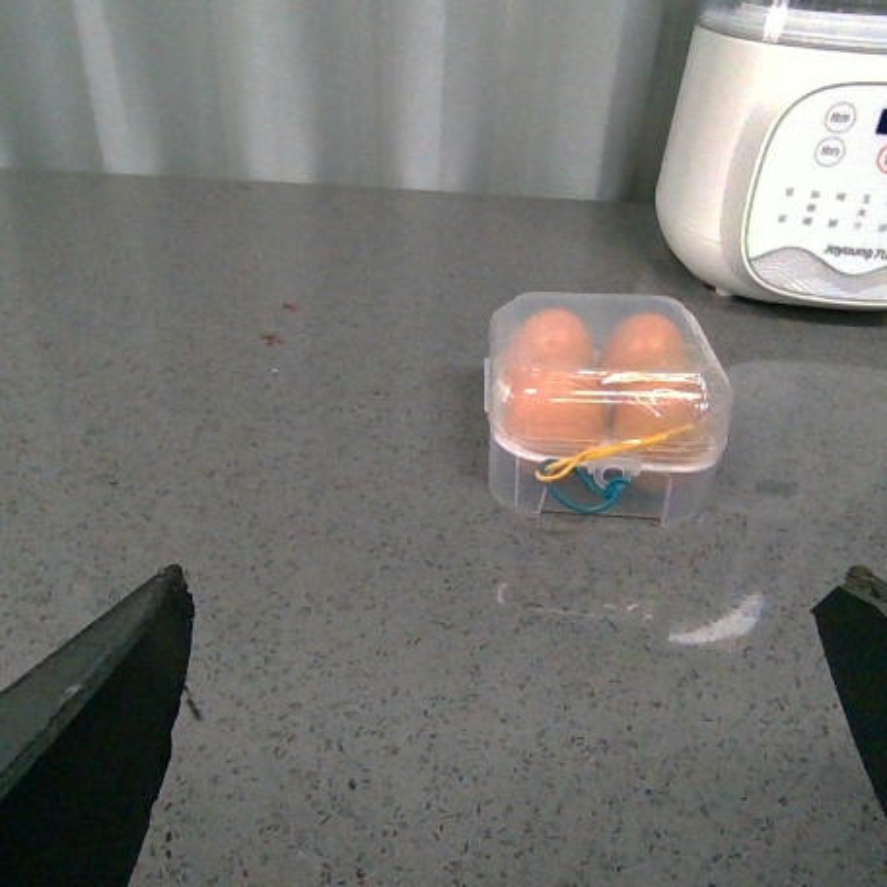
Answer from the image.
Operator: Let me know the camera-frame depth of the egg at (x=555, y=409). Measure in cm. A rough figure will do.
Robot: 31
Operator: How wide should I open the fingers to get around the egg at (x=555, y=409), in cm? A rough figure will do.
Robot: 4
